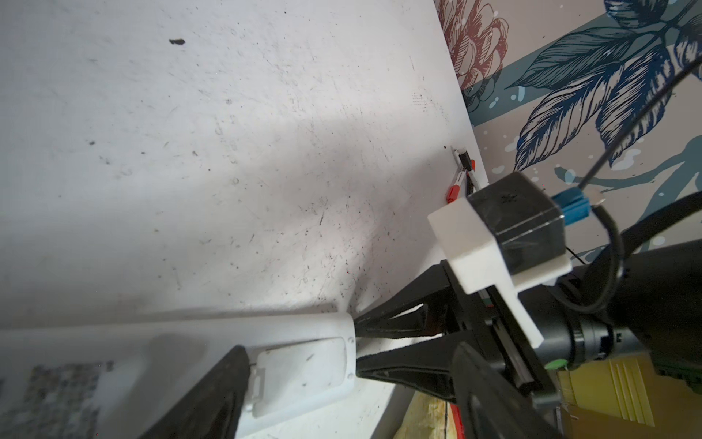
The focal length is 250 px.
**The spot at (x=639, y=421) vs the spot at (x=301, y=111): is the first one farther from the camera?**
Yes.

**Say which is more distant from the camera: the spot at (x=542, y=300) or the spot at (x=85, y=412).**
spot at (x=542, y=300)

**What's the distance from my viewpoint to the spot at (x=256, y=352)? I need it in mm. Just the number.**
120

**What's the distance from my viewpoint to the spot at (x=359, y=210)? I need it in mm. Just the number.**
224

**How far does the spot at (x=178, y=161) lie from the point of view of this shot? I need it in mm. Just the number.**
129

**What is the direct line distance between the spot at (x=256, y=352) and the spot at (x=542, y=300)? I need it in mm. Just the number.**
174

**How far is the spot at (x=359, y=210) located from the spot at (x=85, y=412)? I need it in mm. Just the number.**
184

